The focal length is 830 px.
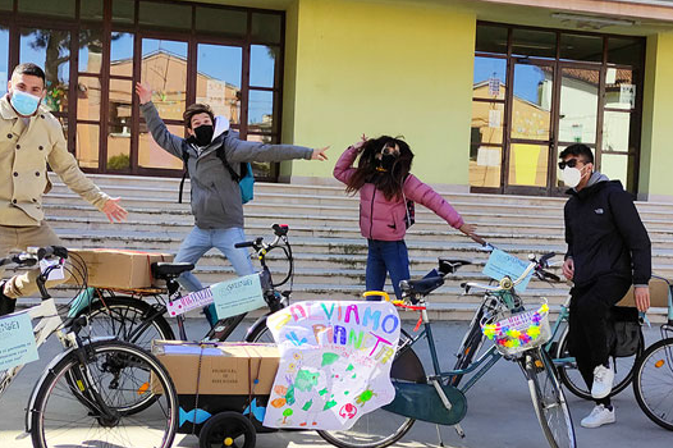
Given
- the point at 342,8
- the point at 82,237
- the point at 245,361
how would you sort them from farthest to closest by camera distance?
the point at 342,8
the point at 82,237
the point at 245,361

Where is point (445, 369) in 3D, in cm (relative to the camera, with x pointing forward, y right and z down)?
(472, 63, 83)

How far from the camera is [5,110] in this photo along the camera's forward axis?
4773 mm

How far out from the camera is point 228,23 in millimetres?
13856

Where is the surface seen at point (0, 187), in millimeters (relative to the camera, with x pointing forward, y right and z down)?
(4820, -1898, -205)

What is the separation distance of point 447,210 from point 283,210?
528 centimetres

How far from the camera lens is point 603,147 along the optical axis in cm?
1491

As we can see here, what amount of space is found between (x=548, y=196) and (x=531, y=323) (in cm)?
1049

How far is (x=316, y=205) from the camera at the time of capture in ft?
37.1

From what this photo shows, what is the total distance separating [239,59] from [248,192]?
841cm

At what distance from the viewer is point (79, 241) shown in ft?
30.1

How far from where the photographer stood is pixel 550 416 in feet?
14.4

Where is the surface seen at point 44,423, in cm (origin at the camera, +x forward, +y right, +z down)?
(370, -128, 87)

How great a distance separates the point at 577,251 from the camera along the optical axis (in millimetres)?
5224

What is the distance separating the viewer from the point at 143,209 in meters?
10.2

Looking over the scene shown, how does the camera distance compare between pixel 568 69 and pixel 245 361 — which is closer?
pixel 245 361

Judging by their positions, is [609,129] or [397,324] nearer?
[397,324]

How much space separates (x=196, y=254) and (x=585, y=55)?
434 inches

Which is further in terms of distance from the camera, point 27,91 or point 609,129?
point 609,129

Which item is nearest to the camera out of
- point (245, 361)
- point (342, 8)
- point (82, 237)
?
point (245, 361)

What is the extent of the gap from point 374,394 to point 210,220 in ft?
6.62

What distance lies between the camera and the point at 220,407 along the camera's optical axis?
167 inches

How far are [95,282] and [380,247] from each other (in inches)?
85.3
